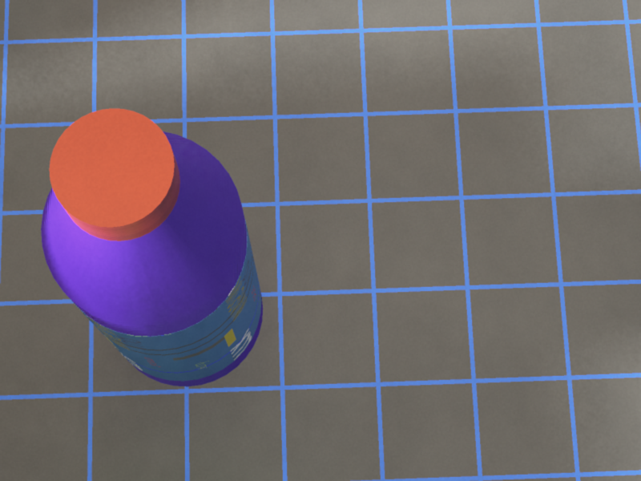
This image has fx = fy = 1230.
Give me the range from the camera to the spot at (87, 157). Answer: 29.7 centimeters
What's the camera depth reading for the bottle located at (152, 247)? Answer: 31.6 centimeters
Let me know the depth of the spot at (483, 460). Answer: 45.0 centimeters
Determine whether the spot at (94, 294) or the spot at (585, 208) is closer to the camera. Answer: the spot at (94, 294)
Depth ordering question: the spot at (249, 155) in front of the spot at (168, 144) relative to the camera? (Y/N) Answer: N
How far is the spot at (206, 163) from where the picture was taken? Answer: 34.1 centimeters
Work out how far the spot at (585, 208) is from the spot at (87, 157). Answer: 23.7 centimeters
